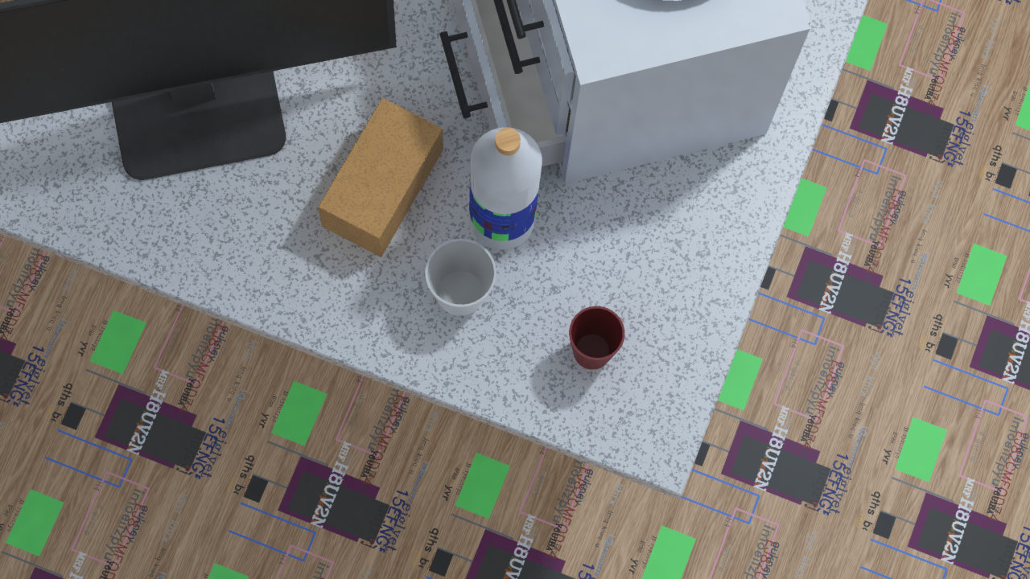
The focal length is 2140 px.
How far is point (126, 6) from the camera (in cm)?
251.3
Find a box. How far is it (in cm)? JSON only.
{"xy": [381, 177], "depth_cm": 277.4}
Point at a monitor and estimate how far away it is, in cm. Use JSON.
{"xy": [177, 68], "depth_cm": 272.3}
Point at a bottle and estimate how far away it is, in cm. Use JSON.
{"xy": [504, 187], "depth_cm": 260.9}
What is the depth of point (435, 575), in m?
3.573
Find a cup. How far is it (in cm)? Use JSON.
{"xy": [460, 275], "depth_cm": 282.6}
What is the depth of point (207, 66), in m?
2.737
